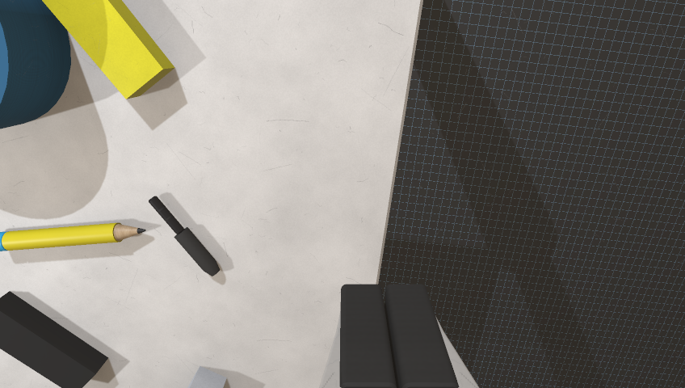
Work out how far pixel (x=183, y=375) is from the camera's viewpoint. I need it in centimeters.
32.9
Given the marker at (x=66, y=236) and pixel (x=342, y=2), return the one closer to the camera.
pixel (x=342, y=2)
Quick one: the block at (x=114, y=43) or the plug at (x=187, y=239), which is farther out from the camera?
plug
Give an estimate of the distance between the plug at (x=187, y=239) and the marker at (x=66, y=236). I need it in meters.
0.081
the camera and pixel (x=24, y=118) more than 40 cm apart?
No.
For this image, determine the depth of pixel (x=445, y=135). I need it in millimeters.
967
